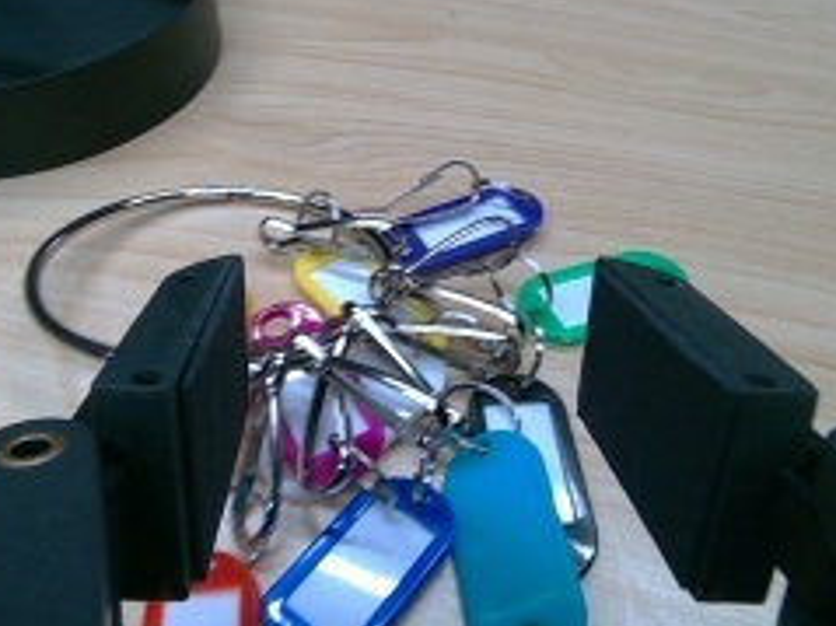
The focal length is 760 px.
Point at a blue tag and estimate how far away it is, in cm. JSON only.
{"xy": [522, 603], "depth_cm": 13.2}
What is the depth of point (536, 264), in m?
0.20
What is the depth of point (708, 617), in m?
0.14
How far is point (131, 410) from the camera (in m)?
0.07
